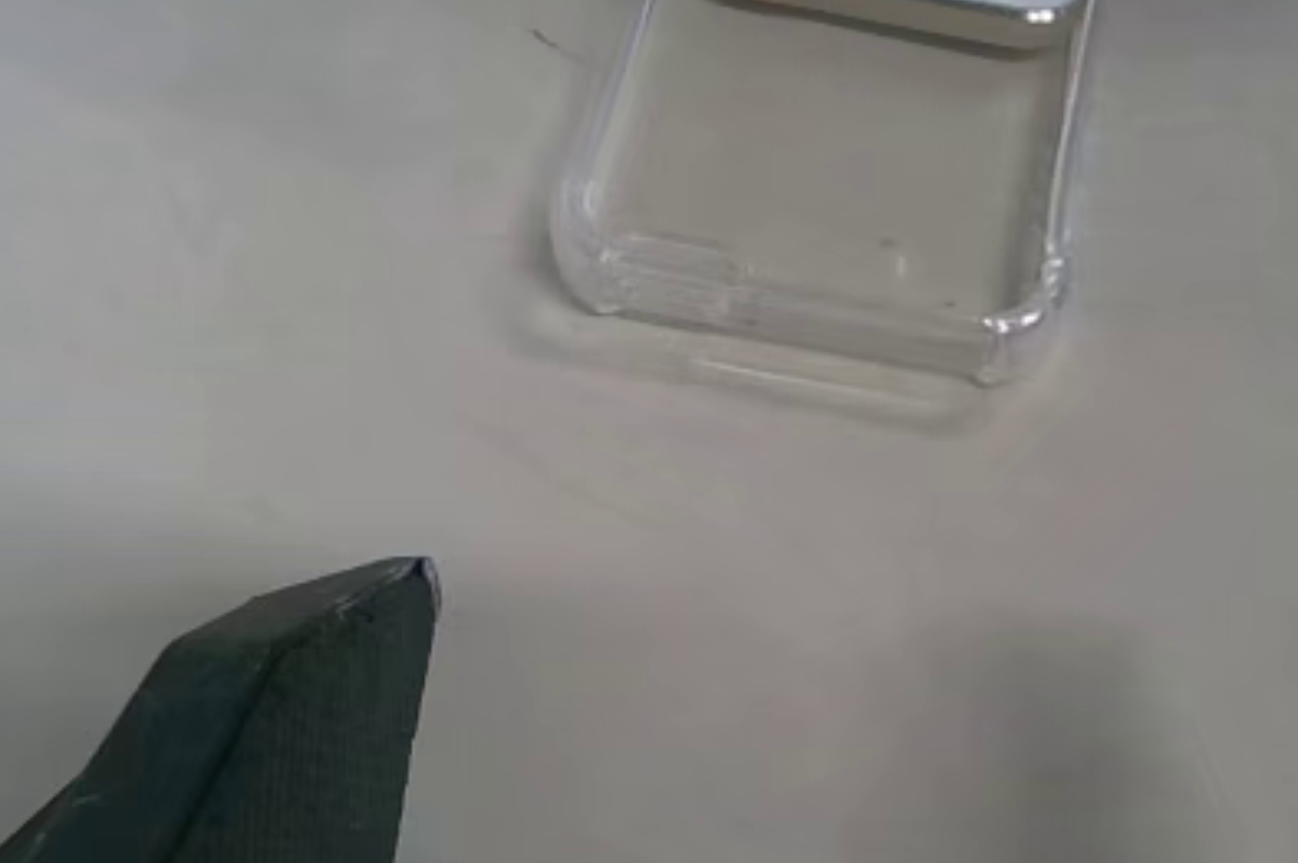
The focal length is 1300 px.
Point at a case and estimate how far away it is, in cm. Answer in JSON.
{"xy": [831, 189], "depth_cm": 15.6}
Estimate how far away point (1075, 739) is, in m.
0.124
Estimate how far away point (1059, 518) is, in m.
0.137
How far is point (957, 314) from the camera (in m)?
0.146
